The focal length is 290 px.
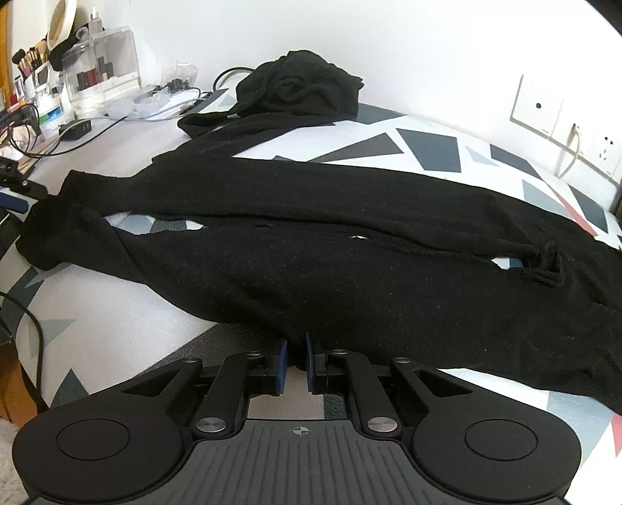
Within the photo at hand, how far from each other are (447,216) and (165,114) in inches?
22.19

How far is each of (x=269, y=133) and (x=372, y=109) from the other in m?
0.219

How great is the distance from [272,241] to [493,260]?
0.628ft

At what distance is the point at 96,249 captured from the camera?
215 mm

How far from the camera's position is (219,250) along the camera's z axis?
19.7cm

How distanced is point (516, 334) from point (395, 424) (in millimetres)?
175

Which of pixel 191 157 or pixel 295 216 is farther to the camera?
pixel 191 157

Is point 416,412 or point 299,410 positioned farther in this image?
point 299,410

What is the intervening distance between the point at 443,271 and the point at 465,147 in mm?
300

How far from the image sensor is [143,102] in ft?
1.732

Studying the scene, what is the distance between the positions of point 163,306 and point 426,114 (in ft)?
1.693

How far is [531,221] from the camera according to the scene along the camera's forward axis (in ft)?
0.783

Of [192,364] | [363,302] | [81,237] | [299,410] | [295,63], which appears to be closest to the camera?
[192,364]

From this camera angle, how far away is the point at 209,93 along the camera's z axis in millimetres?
547

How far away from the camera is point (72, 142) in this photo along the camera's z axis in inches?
16.97

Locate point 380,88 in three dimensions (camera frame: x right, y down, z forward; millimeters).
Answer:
(153, -333, 444)

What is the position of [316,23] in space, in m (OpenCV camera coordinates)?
(0.037, -0.458, 0.397)

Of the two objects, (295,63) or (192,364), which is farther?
(295,63)

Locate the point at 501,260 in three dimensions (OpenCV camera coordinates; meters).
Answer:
(0.182, -0.009, 0.213)

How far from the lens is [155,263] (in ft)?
0.592

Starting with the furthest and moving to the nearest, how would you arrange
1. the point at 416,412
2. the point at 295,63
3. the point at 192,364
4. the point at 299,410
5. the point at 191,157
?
the point at 295,63 → the point at 191,157 → the point at 299,410 → the point at 192,364 → the point at 416,412

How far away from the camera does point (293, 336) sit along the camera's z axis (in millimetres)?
153

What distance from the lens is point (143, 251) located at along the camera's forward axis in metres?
0.185
